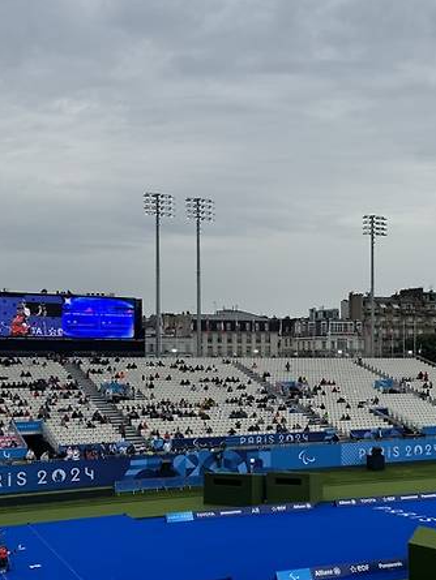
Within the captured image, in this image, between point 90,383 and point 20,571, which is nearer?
point 20,571

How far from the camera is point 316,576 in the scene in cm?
2569

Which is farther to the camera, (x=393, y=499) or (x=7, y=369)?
(x=7, y=369)

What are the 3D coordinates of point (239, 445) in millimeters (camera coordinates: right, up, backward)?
(1257, -9109, -49069)

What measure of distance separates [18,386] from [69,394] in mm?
3486

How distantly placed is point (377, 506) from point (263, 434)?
13.5 m

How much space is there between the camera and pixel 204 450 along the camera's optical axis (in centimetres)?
4506

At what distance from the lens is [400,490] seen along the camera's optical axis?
42.0 meters

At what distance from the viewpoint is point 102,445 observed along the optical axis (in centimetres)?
4665

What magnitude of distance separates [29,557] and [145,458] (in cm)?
1487

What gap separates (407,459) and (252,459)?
11792mm

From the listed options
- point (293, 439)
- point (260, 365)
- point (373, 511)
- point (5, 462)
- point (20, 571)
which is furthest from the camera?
point (260, 365)

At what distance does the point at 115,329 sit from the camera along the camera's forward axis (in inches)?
2180

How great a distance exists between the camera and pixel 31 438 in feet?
164

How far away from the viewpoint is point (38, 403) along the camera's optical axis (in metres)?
52.5

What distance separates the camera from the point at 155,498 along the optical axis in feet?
136

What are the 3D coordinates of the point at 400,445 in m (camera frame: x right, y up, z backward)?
(11.27, -9.64, -51.56)

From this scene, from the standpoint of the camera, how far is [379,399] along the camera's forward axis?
61639 mm

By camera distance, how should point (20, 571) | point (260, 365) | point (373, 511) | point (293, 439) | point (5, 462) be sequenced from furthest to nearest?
point (260, 365), point (293, 439), point (5, 462), point (373, 511), point (20, 571)

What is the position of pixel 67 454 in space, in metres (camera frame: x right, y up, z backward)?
(-8.12, -8.92, -45.70)

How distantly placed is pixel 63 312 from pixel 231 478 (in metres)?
19.6

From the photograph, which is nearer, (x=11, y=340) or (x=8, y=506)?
(x=8, y=506)

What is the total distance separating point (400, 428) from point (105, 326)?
20969 mm
